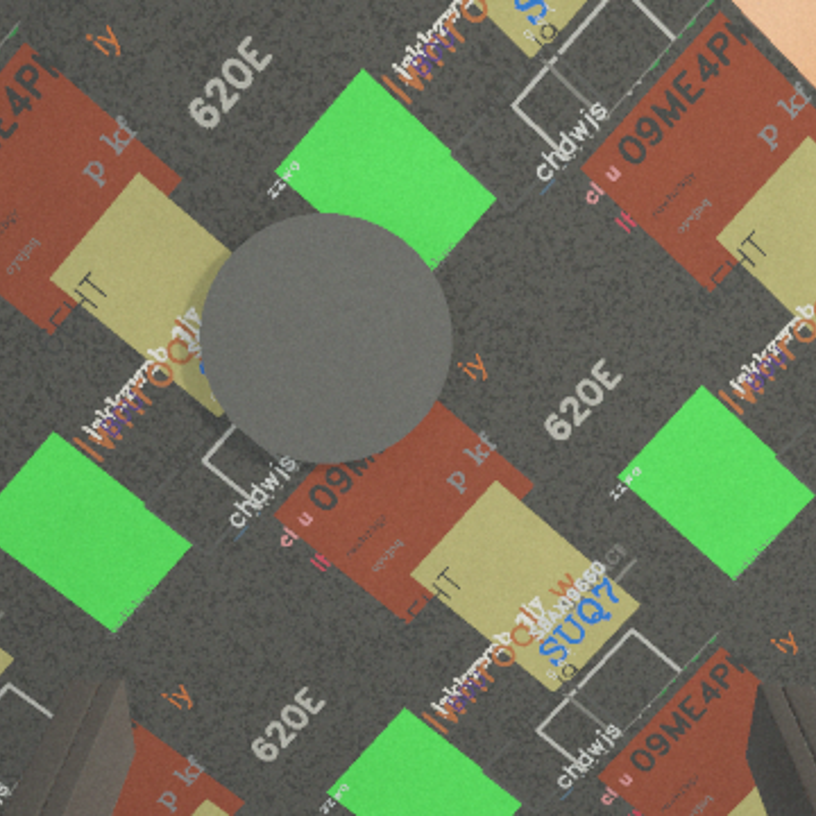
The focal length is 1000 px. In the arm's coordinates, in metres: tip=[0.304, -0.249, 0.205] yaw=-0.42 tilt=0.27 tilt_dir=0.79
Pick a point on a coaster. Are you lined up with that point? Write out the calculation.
Coaster: at (325, 338)
Going straight down, the gripper lands at: (370, 356)
Gap right in the picture: about -0.016 m
Gap up in the picture: about 0.007 m
Picture right, in the arm's axes = (cos(yaw), sin(yaw)) = (cos(-0.42), sin(-0.42)) = (0.913, -0.408)
Picture up, in the arm's axes = (-sin(yaw), cos(yaw)) = (0.408, 0.913)
Move = gap right * picture right + gap up * picture up = -0.016 * (0.913, -0.408) + 0.007 * (0.408, 0.913) = (-0.012, 0.013) m
New position = tip + move = (0.304, -0.249) + (-0.012, 0.013) = (0.292, -0.236) m
Length of the move = sqrt((-0.012)^2 + 0.013^2) = 0.018 m
Lined up (within 0.02 m)? 0.018 < 0.02, so yes
